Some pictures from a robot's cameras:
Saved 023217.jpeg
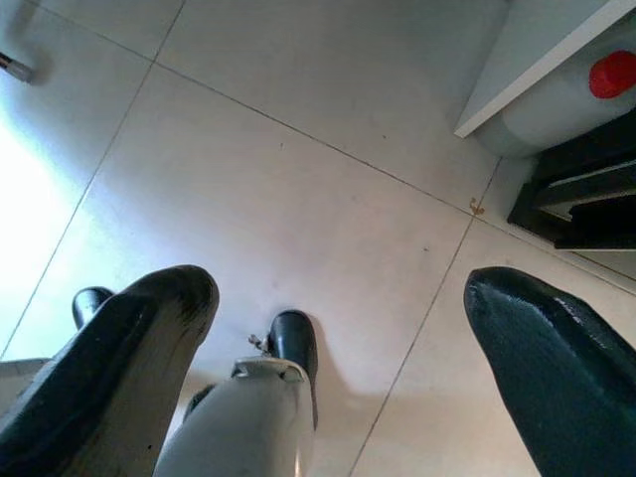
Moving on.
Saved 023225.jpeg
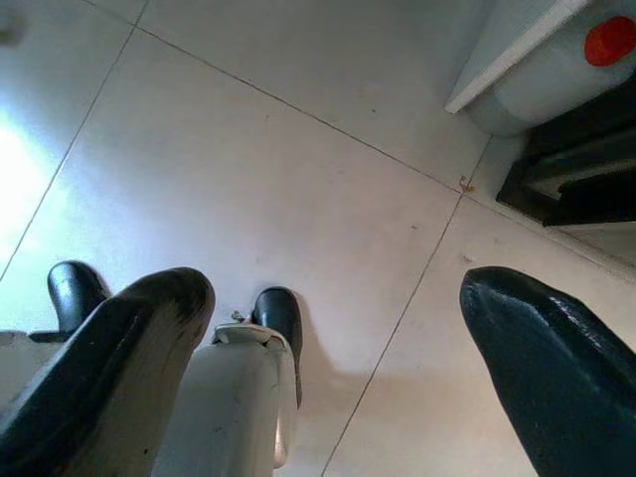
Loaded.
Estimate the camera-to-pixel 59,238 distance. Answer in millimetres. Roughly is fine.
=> 622 millimeters
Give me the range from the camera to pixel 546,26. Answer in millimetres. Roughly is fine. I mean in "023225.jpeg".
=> 385 millimeters
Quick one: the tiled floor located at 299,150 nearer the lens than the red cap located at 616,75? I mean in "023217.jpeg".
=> no
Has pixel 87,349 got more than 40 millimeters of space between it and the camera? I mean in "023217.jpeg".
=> yes
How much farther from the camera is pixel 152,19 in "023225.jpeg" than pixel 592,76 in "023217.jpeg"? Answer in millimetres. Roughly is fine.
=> 198 millimeters
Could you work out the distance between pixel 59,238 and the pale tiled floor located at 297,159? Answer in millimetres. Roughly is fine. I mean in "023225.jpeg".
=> 393 millimeters
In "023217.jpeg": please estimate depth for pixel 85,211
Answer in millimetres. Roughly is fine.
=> 648 millimeters
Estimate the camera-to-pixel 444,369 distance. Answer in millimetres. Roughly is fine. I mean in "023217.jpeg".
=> 647 millimeters
